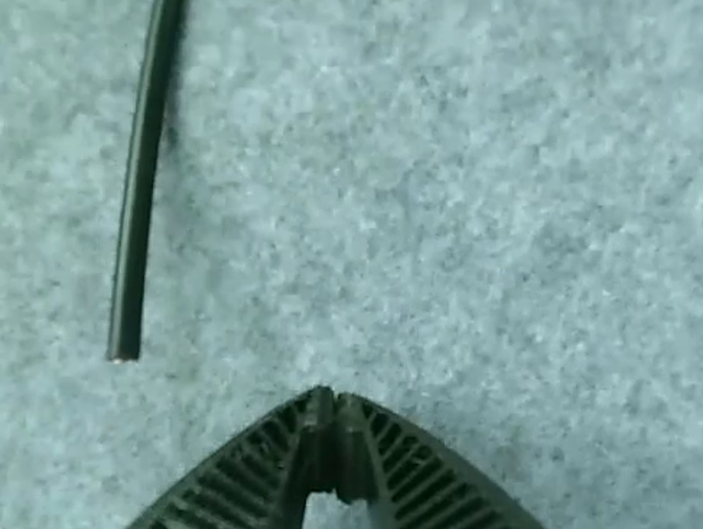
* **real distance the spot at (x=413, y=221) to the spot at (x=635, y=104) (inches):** 2.2
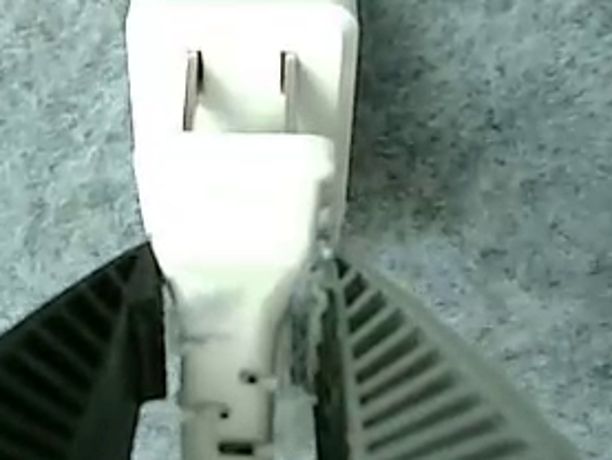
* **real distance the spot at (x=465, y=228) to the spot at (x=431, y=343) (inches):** 3.3
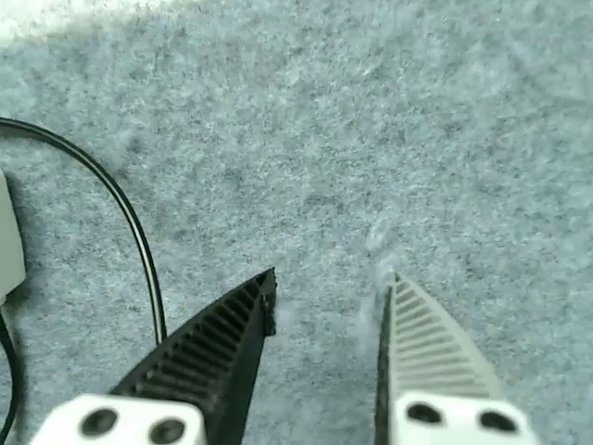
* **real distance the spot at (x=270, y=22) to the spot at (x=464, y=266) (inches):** 4.3
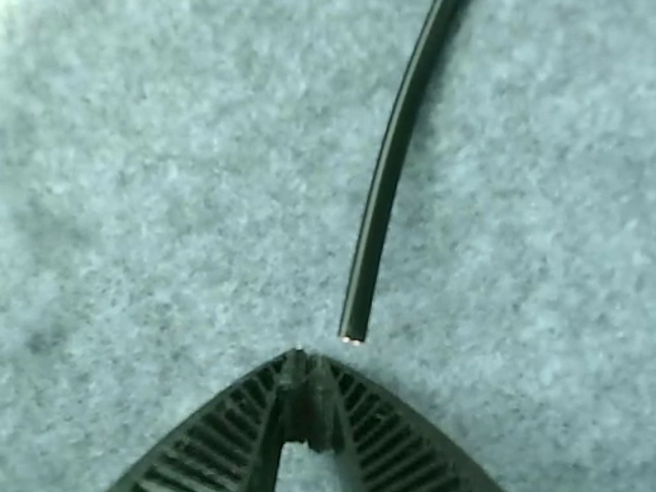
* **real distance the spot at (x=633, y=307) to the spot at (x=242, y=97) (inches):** 3.7
